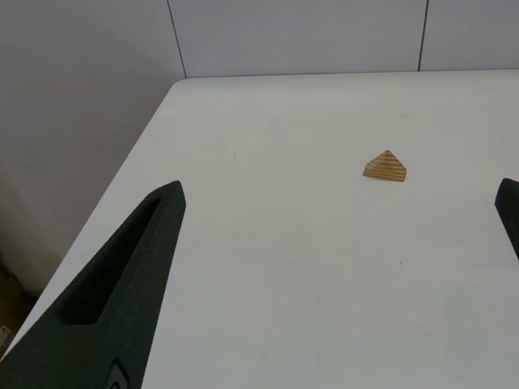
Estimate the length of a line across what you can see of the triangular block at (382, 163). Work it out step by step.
Actual size ≈ 4.1 cm
Edges: (369, 162), (404, 167)
Size in the image = √((404 - 369)² + (167 - 162)²) = 35 px
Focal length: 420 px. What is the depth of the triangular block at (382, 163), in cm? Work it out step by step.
Depth = focal length · actual size / size in the image = 420 · 4.1 / 35 = 49.2 cm
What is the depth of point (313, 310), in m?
0.345
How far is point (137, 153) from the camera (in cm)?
53.4
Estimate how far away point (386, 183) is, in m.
0.471
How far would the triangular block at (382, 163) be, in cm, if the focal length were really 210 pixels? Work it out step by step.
Depth = focal length · actual size / size in the image = 210 · 4.1 / 35 = 24.6 cm
